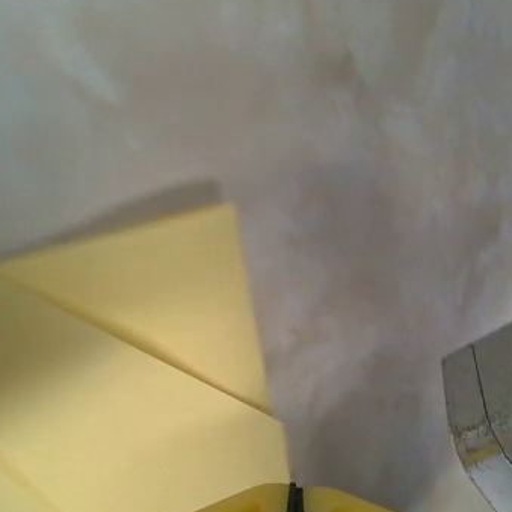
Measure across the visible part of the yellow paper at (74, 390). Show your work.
Real size ~ 3.3 cm
Edges: (27, 479), (105, 332)
Size in the image = sqrt((105 - 27)**2 + (479 - 332)**2) = 166 px
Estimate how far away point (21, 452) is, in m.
0.118
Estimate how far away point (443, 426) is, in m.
0.244
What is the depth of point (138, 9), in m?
0.130
